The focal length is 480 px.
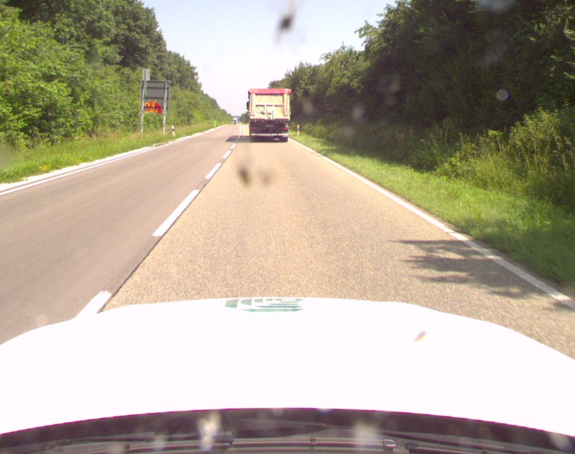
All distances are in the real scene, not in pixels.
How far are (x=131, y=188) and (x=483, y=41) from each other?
12.3 m

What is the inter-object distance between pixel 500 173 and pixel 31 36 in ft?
64.1

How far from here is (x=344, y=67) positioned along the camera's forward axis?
126 feet

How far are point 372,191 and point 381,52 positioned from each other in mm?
16683

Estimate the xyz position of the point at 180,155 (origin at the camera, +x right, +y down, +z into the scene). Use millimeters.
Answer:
(-4450, -2881, 19455)

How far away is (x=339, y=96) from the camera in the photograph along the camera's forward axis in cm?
3761

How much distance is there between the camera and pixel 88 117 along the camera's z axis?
2642 centimetres

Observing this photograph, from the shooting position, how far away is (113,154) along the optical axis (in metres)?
20.1

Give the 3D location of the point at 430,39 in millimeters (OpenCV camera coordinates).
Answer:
(4965, -6360, 16061)

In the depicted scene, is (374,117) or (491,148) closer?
(491,148)

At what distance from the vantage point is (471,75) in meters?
16.3

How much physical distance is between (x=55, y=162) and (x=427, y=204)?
11569 millimetres

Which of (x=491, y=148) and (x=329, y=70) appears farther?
(x=329, y=70)

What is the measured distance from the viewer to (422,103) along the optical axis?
21.9 metres

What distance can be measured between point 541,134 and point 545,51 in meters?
4.78

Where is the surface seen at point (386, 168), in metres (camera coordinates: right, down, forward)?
(2.72, -1.66, 13.67)

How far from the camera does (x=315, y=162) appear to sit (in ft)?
53.5

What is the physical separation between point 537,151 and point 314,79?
50.4m

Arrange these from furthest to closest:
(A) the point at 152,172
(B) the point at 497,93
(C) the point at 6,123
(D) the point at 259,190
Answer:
(C) the point at 6,123 → (B) the point at 497,93 → (A) the point at 152,172 → (D) the point at 259,190

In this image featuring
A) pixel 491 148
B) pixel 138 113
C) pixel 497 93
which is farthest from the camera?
pixel 138 113

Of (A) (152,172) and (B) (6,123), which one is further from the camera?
(B) (6,123)

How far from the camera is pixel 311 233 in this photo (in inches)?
259

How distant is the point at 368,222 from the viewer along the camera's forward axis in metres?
7.26
